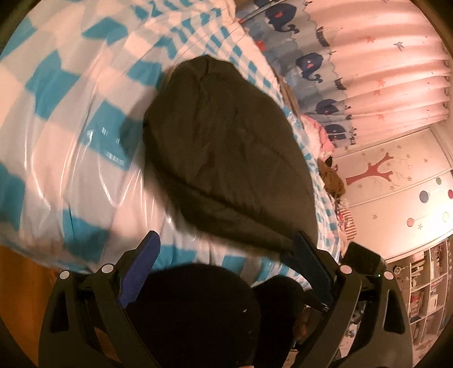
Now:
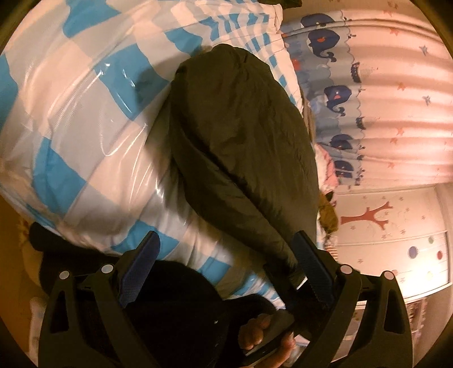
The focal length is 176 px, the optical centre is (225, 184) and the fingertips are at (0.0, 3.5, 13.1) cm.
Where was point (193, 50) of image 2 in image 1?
[157, 79]
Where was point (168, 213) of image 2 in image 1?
[180, 233]
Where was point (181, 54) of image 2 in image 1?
[147, 90]
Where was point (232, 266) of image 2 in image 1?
[247, 258]
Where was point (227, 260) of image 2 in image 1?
[241, 255]
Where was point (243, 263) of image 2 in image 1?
[257, 254]
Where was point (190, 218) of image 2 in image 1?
[200, 232]
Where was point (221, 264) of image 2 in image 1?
[237, 258]
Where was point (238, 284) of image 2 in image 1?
[258, 270]
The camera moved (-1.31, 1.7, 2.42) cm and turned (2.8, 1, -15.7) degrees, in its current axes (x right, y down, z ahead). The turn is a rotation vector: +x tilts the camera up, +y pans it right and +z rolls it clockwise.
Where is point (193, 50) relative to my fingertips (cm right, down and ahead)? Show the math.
In image 1: (157, 79)
Lens distortion: too large to triangulate
Depth by eye ≈ 16.3 cm
Right of the camera ≈ -3.8 cm
Down from the camera ≈ -16.0 cm
Offset = (right, down, depth) − fingertips = (-3.8, -16.0, 16.3) − (0.0, 3.5, 13.1) = (-3.8, -19.5, 3.2) cm
Between the fingers? no
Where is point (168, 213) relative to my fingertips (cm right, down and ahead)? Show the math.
In image 1: (180, 233)
Lens distortion: small
Without the rotation = (180, 233) rotated by (-2.8, -1, 15.7) degrees = (163, 228)
Parallax in y = 228 − 213 = 15 px
Pixels from centre = 228 − 184 = 44 px
Depth = (focal length × move down − pixels from centre × move ahead) / parallax = (176 × 1.7 − 44 × 2.42) / 15 = (299.2 − 106.48) / 15 = 192.72 / 15 = 12.8 cm
Right of the camera ≈ -4.4 cm
Down from the camera ≈ 2.3 cm
Offset = (right, down, depth) − fingertips = (-4.4, 2.3, 12.8) − (0.0, 3.5, 13.1) = (-4.4, -1.2, -0.3) cm
Between the fingers? maybe
